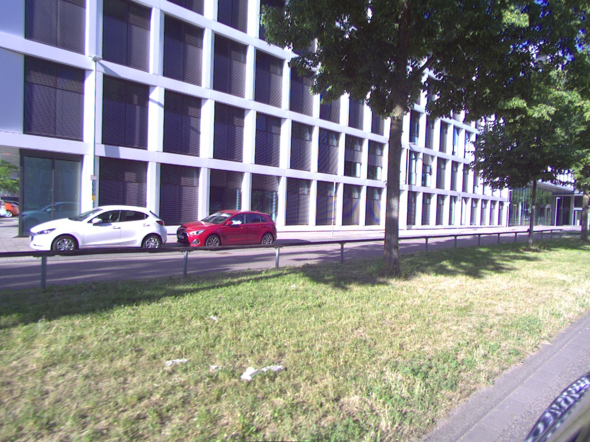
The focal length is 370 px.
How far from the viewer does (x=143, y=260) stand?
10969 mm

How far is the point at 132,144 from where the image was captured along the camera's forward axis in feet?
53.2

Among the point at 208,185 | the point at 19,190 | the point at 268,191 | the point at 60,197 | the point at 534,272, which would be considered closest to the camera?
the point at 534,272

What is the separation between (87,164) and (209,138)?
5.96m

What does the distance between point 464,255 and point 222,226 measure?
866 cm

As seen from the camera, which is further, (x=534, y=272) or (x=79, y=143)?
(x=79, y=143)

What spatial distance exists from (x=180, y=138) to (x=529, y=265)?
594 inches

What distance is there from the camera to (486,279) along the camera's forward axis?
26.9ft

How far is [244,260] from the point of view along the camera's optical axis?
460 inches

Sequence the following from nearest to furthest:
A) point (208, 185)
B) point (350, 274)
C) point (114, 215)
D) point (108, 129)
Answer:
1. point (350, 274)
2. point (114, 215)
3. point (108, 129)
4. point (208, 185)

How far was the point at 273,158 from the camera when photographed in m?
21.8

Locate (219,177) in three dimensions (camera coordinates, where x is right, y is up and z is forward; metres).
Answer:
(-4.05, 2.26, 19.40)

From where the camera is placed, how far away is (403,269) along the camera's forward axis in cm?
839

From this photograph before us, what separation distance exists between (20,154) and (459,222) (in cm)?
3745

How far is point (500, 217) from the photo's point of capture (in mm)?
45957

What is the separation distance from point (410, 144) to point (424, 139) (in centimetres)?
271

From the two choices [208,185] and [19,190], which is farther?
[208,185]

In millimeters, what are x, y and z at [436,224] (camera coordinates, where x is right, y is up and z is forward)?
(13234, -313, 35162)

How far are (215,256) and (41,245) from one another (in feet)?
16.9

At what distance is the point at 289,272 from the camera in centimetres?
818

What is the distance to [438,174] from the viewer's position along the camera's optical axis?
117ft

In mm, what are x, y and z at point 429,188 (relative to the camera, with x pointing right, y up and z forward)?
(12188, 2841, 33956)

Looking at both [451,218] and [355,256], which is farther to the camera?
[451,218]
